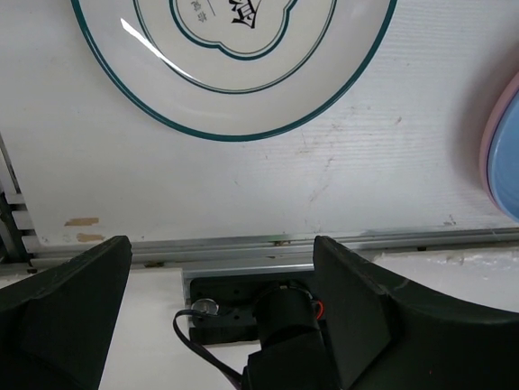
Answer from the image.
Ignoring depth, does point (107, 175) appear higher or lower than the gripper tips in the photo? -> higher
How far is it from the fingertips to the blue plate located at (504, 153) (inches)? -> 11 inches
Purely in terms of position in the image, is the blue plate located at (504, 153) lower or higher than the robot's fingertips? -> higher
